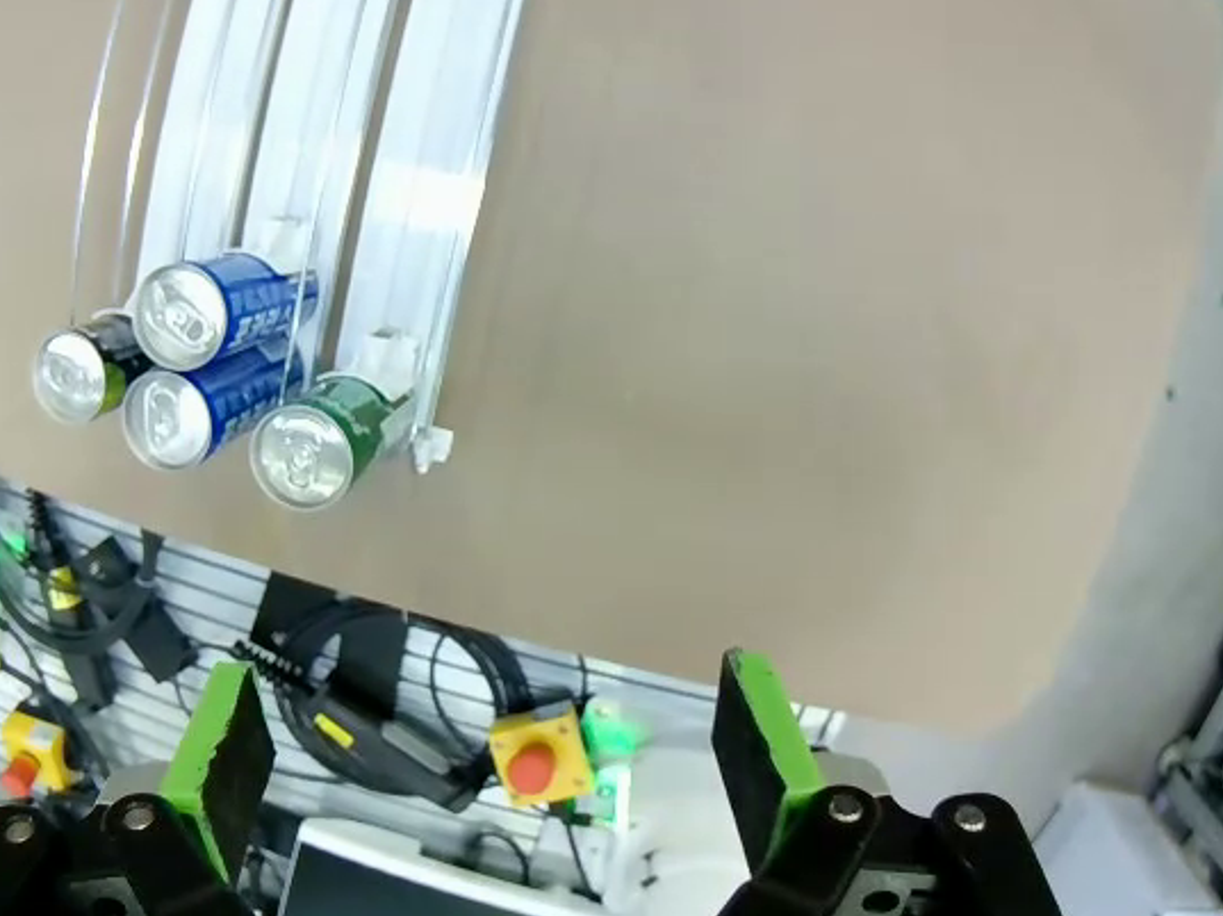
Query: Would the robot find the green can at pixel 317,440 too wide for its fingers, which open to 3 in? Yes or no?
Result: No.
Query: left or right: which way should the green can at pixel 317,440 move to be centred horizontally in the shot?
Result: Right.
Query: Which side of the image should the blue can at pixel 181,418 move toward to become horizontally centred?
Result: Right.
